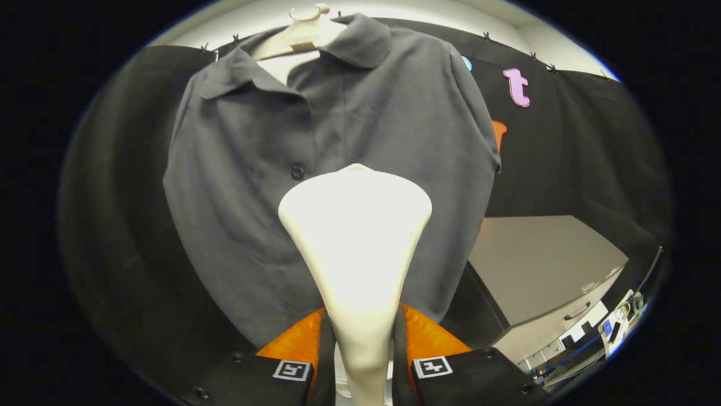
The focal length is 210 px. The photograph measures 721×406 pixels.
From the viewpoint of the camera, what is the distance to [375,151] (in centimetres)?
23.7

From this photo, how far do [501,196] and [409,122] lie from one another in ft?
3.55

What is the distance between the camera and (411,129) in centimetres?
23.4

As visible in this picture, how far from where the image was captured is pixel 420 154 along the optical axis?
0.24m

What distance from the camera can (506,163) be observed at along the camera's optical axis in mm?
926

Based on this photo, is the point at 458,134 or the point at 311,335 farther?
the point at 458,134

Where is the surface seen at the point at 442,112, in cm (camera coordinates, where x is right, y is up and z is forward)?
(10.6, 13.9, 23.3)

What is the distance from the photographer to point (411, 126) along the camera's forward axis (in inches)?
9.18

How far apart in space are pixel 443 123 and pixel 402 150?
7.4 centimetres

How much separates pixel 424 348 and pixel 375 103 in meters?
0.26

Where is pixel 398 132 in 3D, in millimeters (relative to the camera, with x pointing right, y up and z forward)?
(45, 98, 234)

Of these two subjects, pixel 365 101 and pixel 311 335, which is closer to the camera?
pixel 311 335

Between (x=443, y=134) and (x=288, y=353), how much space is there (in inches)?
11.35

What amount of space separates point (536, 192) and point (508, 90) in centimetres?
74.9

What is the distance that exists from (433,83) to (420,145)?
0.365 ft

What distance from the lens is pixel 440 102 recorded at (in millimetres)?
230

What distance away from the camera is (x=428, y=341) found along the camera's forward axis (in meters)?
0.08

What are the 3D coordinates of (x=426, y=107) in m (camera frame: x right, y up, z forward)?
(0.082, 0.142, 0.230)

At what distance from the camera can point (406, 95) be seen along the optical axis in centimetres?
22.6

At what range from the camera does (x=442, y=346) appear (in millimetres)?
72
